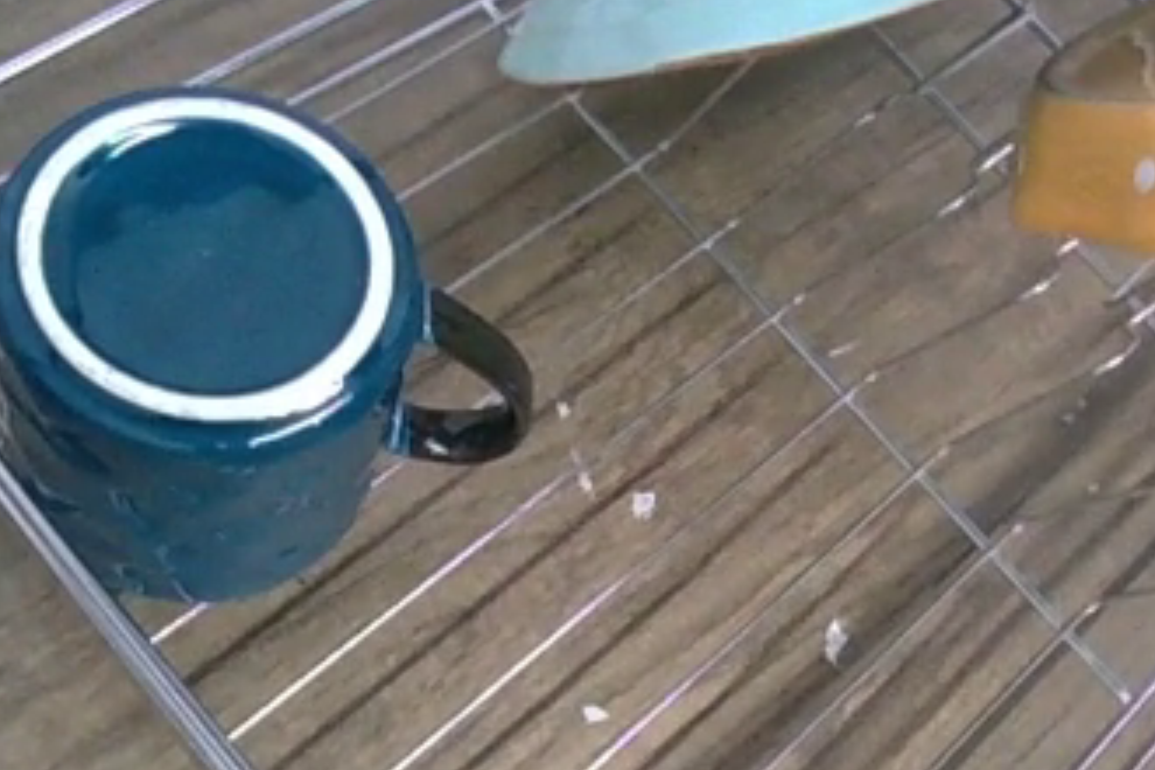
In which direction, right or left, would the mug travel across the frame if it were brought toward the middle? Right
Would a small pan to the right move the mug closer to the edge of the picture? Yes
